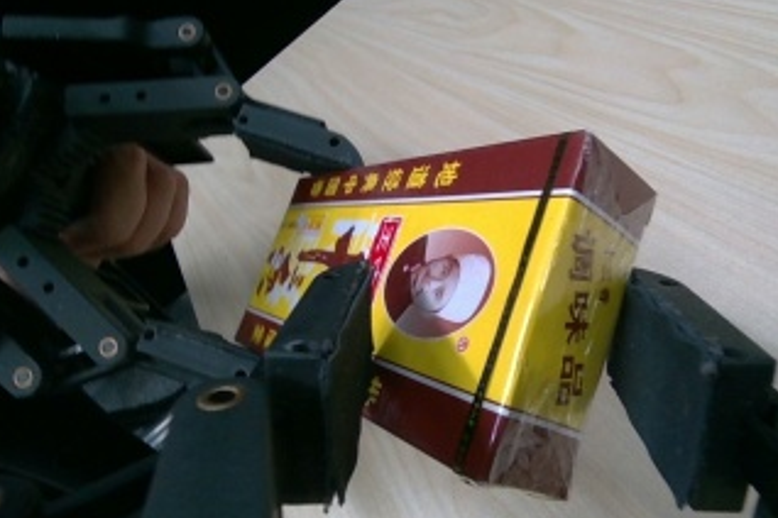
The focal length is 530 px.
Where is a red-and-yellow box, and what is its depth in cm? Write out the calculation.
Location: (495, 228)
Edge pixels: (396, 434), (481, 148)
Size in pixels = √((481 − 396)² + (434 − 148)²) = 298 px
Real size ≈ 4.9 cm
Distance = focal length × real size ÷ size in pixels = 530 × 4.9 ÷ 298 = 8.7 cm
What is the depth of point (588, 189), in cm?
7.6
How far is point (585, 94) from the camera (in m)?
0.252
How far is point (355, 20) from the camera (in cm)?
43.1
